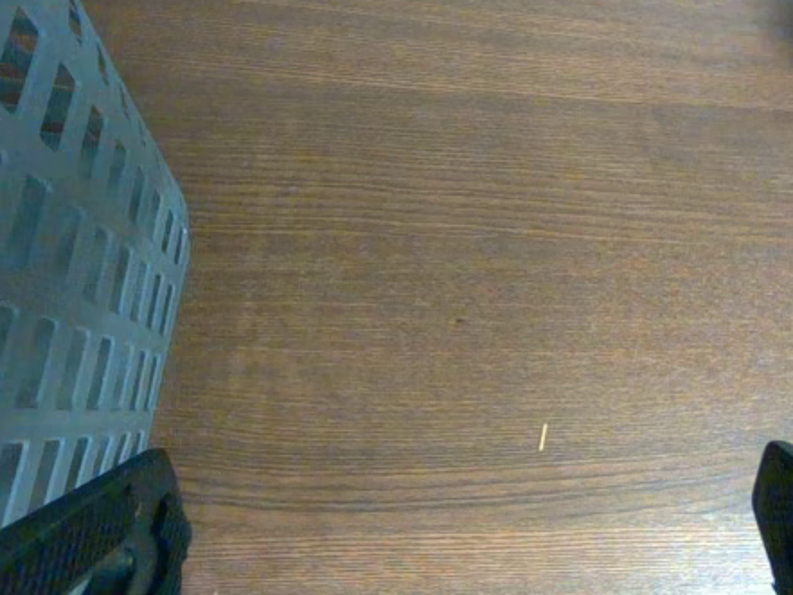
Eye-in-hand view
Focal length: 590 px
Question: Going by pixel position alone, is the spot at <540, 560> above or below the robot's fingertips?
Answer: below

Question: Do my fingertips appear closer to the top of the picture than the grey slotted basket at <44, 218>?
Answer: no

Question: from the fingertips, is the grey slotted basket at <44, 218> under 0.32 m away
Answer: yes

